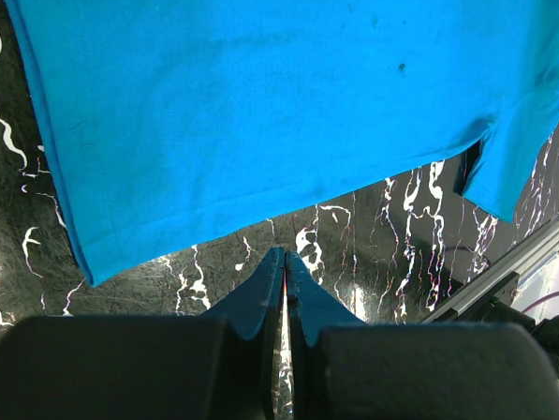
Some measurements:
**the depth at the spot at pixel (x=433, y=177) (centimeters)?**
Approximately 37 centimeters.

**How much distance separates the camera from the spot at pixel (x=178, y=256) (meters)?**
Approximately 0.23 meters.

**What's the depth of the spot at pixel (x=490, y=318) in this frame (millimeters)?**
Approximately 528 millimeters.

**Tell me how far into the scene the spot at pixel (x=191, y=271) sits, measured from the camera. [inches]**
Approximately 9 inches.

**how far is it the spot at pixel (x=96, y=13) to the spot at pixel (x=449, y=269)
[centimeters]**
Approximately 45 centimeters.

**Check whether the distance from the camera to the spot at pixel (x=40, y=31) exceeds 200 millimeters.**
No.

